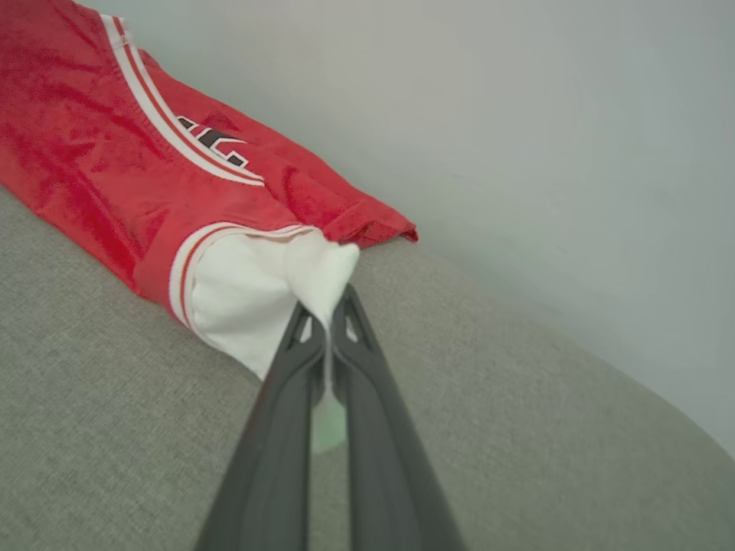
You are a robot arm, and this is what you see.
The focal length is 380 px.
Q: For this image, determine the depth of the spot at pixel (668, 425). [cm]
A: 31.6cm
Q: How far away does the spot at pixel (154, 496) sit from the point where this was shot, in cm?
A: 15.0cm
Q: Give me the depth of the spot at pixel (645, 498). [cm]
A: 25.7cm
Q: what depth is the spot at pixel (146, 513) at
[cm]
A: 14.7cm
Q: distance from the spot at pixel (146, 513) to the spot at pixel (668, 425), in cm?
A: 37.2cm
Q: How far is the spot at pixel (227, 238) from where the picture was taken, in cm?
A: 15.1cm
Q: What's the distance from my viewpoint to the spot at pixel (471, 321), in cm?
A: 28.9cm
Q: Judging from the image, how far is the spot at pixel (154, 496) from the spot at pixel (471, 321), in cm?
A: 22.6cm
